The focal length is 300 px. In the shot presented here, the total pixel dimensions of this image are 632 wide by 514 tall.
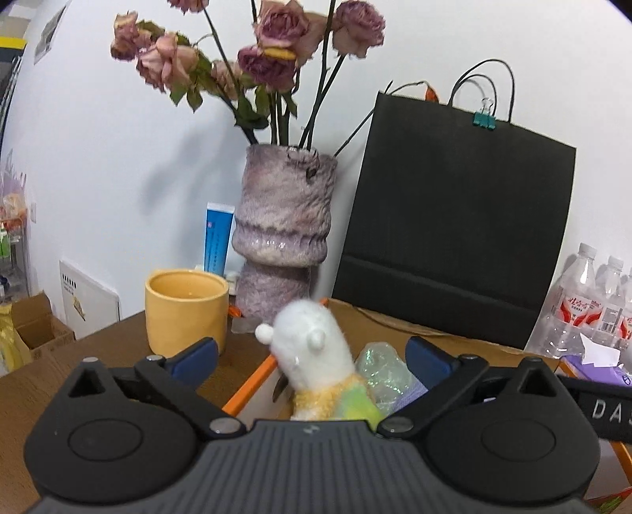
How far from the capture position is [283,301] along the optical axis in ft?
1.31

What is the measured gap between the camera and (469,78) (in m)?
0.34

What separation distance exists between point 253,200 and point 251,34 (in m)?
0.37

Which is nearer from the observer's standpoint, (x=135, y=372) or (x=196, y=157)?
(x=135, y=372)

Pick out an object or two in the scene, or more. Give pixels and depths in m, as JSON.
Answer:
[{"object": "white plush toy", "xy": [311, 348], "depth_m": 0.192}]

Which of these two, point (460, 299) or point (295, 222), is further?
point (295, 222)

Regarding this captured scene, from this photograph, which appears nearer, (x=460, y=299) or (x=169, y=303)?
(x=169, y=303)

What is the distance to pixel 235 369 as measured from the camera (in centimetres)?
29.8

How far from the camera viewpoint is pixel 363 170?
12.46 inches

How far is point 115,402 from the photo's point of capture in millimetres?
58

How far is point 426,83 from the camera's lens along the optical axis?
13.74 inches

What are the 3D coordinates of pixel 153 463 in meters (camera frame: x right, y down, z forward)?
(-0.031, 0.038, 0.042)

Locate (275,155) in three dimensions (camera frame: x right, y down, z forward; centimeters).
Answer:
(-4.5, -13.2, 33.3)

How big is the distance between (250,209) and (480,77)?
0.41m

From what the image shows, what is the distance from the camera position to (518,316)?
0.28 metres

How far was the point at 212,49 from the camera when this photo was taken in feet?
1.51

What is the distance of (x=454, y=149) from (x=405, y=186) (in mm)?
72

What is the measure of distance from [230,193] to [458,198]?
0.39 metres
